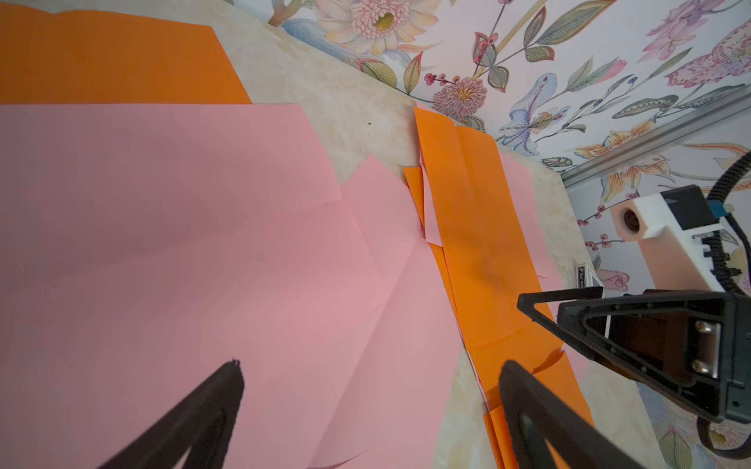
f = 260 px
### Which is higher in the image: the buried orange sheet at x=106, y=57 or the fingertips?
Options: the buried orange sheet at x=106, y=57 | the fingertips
the buried orange sheet at x=106, y=57

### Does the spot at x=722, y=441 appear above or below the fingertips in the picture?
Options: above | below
below

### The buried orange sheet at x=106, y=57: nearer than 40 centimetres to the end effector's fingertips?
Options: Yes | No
Yes

